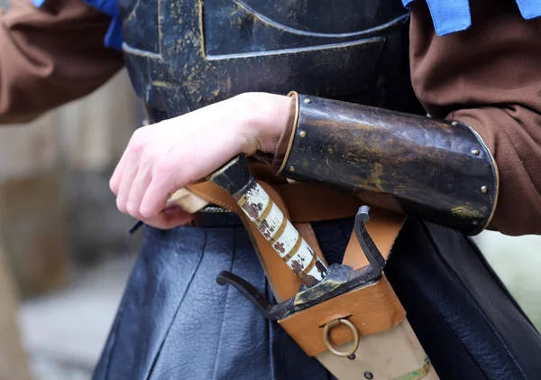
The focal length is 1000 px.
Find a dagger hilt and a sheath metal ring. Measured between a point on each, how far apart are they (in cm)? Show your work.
Dagger hilt: at (270, 220), depth ≈ 71.5 cm
Sheath metal ring: at (330, 344), depth ≈ 72.9 cm
Difference in the image plane ≈ 10.1 cm
Depth difference = 72.9 - 71.5 = 1.4 cm
Total distance = sqrt(difference in the image plane^2 + depth difference^2) = sqrt(10.1^2 + 1.4^2) = 10.2 cm
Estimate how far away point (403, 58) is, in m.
0.772
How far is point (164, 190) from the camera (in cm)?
71.1
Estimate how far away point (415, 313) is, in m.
0.774
